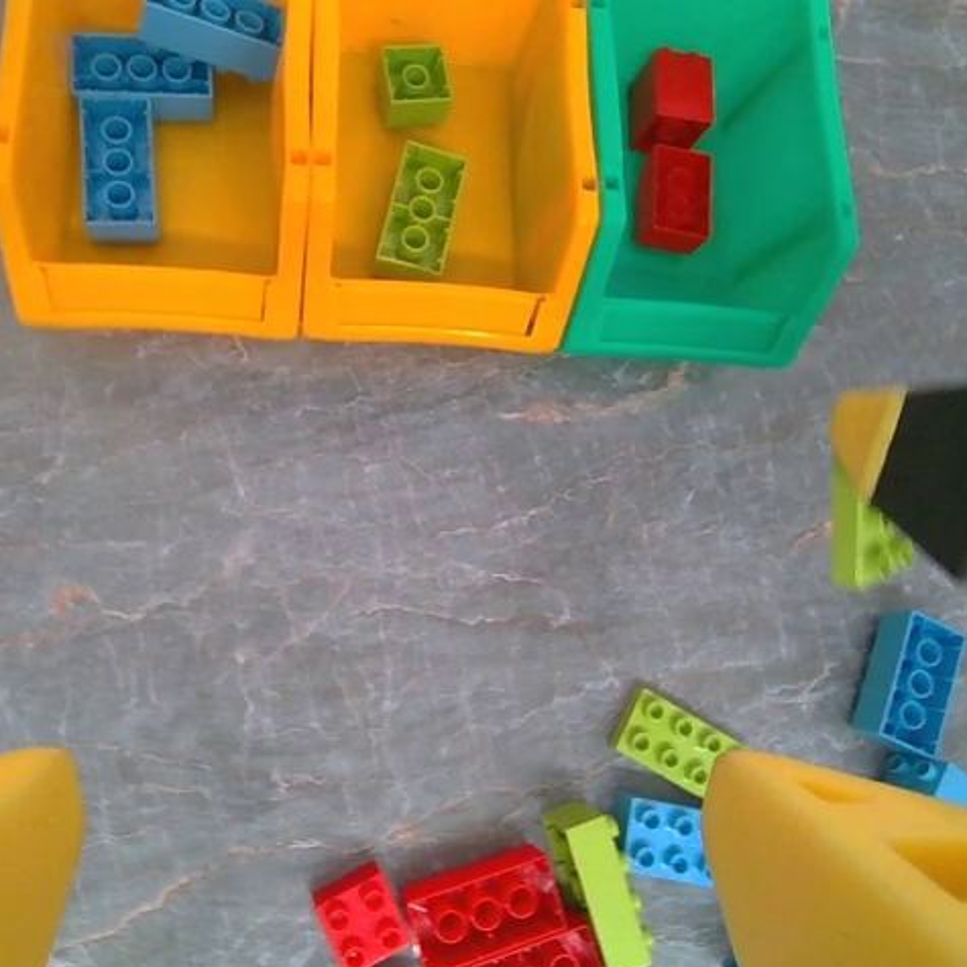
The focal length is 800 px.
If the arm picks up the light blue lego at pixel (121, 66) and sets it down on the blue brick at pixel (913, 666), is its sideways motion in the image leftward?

no

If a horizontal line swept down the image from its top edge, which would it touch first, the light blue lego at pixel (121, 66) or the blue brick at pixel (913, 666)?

the light blue lego

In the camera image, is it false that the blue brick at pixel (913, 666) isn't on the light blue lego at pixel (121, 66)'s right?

yes

